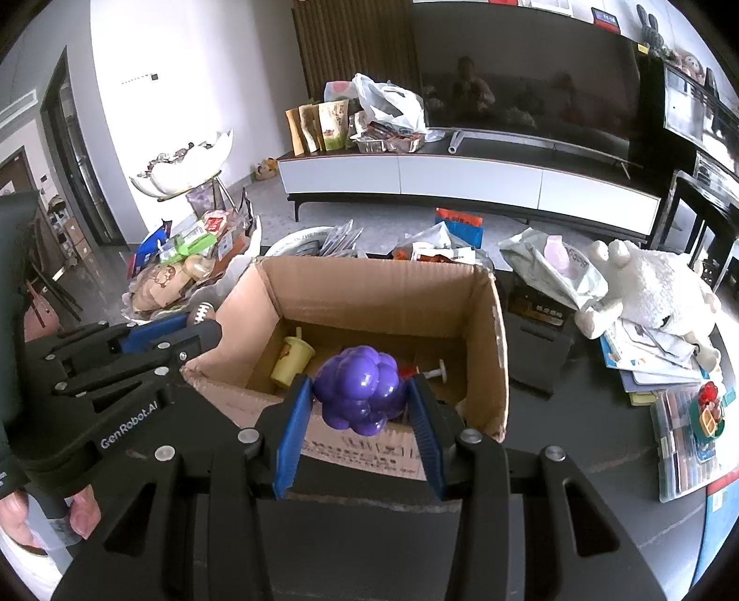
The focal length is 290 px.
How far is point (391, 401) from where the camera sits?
0.343ft

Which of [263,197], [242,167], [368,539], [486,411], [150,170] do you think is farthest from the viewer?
[242,167]

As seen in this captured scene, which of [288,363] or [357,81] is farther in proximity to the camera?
[357,81]

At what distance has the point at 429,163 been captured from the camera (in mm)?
1140

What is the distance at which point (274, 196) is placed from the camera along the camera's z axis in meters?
2.083

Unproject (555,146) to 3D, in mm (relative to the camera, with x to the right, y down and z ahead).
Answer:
(973, -801, 1115)

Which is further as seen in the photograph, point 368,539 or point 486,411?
point 368,539

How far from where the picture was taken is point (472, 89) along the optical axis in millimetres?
1047

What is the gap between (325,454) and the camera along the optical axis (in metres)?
0.231

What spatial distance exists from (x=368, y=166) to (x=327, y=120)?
13.23 inches

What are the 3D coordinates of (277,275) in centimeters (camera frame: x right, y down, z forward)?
(-9.6, -2.6, 28.9)

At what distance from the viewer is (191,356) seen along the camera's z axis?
137 millimetres

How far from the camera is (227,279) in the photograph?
1.150 ft

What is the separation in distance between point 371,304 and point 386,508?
0.668 ft

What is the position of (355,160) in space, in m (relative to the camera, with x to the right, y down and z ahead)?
(-0.061, -0.655, 1.244)

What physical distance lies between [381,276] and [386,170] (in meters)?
1.136

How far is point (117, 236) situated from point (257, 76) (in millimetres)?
2190

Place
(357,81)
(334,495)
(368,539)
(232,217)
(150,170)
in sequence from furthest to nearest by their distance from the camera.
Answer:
(357,81), (232,217), (150,170), (334,495), (368,539)

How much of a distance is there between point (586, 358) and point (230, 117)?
2.984 metres

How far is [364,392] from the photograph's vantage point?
0.098m

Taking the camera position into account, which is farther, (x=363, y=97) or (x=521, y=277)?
(x=363, y=97)

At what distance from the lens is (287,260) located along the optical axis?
0.277 m

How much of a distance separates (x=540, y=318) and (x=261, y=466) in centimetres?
40.5
